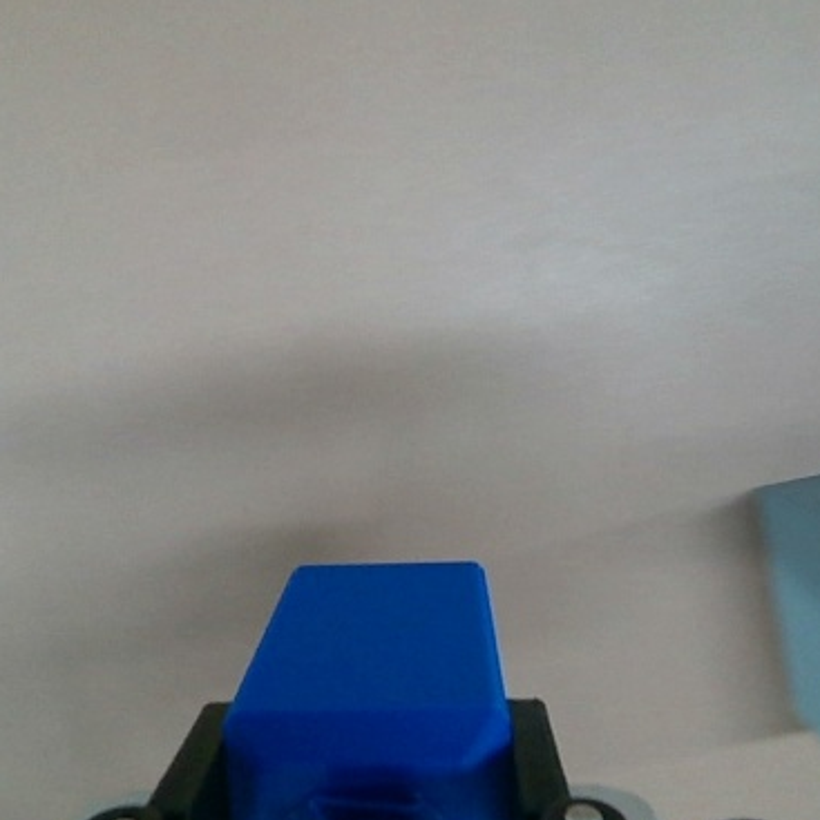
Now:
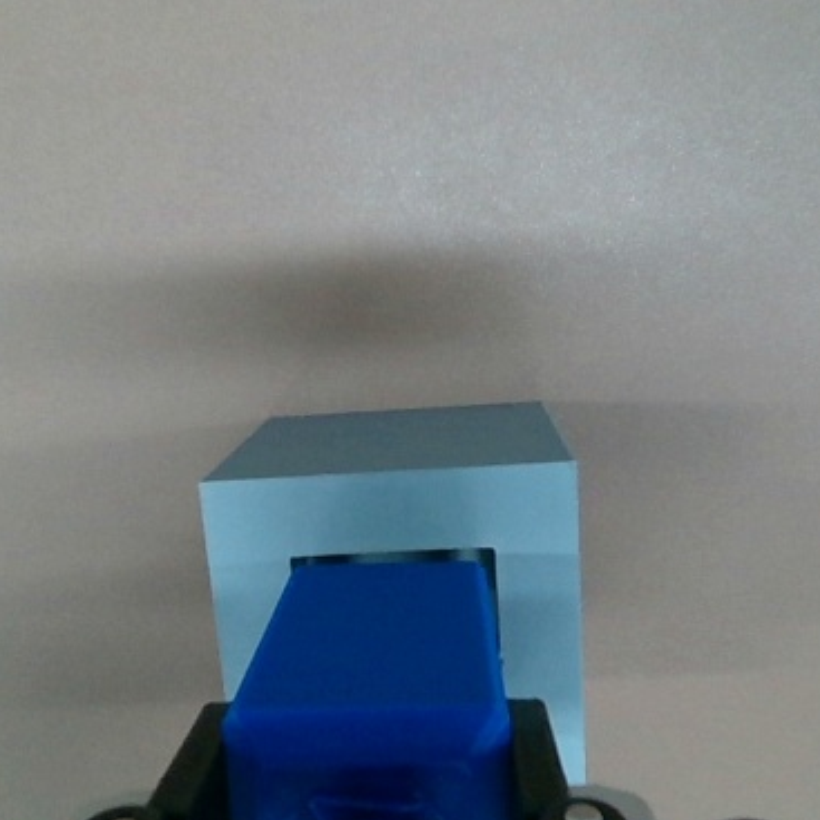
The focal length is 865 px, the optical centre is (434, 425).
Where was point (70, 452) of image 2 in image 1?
[573, 546]
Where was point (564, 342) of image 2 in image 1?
out of view
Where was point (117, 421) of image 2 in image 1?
[613, 513]
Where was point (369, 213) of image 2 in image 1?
[818, 309]
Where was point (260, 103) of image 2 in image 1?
[720, 232]
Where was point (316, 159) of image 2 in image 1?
[770, 271]
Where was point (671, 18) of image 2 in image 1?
out of view
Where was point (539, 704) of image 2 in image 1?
on the gripper
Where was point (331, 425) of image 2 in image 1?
out of view
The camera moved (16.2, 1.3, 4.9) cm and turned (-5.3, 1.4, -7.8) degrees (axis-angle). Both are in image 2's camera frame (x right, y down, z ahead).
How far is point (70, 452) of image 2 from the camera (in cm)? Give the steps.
Match in image 1: (573, 546)
Lens distortion: small
Without the rotation = (573, 546) rotated by (5.3, -1.4, 7.8) degrees = (538, 481)
Disparity in x = 538 - 70 = 468 px
Pixels from centre = 538 - 434 = 104 px
Depth = (focal length · move right - pixels from centre · move ahead) / disparity = (865 · 16.2 - 104 · 4.9) / 468 = (14013 - 509.6) / 468 = 13503.4 / 468 = 28.9 cm
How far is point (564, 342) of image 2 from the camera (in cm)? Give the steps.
Match in image 1: out of view, so can't triangulate
Estimated depth ≈ 27.7 cm
